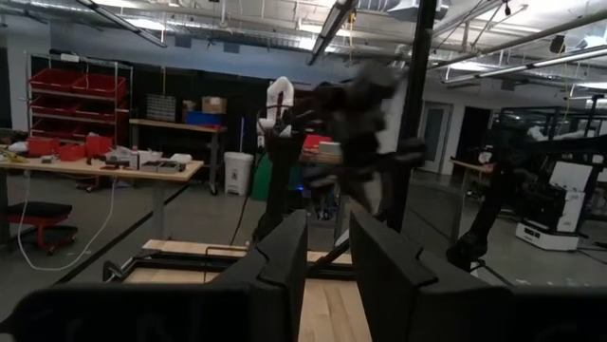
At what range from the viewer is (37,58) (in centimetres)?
374.6

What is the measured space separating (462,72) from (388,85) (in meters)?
5.78

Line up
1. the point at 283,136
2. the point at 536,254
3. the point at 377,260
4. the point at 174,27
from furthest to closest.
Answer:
the point at 174,27 → the point at 536,254 → the point at 283,136 → the point at 377,260

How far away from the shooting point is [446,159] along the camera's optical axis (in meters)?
5.43

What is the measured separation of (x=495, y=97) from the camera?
5343 mm

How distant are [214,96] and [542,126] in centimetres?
528.3

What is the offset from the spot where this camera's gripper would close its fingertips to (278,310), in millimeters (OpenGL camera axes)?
(-15, -5, 54)

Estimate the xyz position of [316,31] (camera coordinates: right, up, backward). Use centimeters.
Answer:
(16.6, 216.9, -467.9)

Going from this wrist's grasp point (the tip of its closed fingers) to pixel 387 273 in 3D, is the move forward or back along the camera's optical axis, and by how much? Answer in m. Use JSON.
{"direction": "back", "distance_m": 0.037}

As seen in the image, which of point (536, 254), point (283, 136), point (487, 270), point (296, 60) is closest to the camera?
point (283, 136)

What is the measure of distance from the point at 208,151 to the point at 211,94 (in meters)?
0.88

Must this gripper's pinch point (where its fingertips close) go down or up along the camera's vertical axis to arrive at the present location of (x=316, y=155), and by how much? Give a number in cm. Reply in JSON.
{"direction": "up", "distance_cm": 17.6}

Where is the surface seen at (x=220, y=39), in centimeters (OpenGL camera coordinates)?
(-144.1, 227.8, -518.5)

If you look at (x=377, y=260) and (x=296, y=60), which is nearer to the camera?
(x=377, y=260)

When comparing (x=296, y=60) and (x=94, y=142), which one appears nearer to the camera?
(x=94, y=142)

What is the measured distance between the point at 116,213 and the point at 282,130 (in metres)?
3.43

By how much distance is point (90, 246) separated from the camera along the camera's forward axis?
2661mm

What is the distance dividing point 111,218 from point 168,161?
134.2 centimetres

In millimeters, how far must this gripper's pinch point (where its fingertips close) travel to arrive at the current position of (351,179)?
347

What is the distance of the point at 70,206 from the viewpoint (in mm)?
2610

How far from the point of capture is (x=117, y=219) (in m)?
3.26

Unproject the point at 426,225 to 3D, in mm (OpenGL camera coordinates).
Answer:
(737, -315, -1866)

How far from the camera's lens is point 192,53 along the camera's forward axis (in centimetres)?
522.6

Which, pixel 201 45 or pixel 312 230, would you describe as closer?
pixel 312 230

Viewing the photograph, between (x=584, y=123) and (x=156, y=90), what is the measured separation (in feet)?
21.09

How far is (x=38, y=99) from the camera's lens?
3.72 meters

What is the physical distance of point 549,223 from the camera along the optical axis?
12.498 ft
